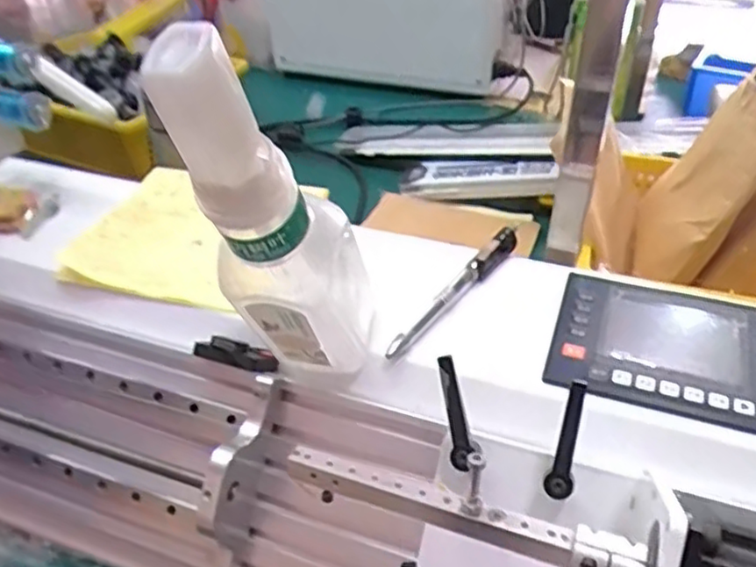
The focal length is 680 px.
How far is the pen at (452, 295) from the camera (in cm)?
41.8
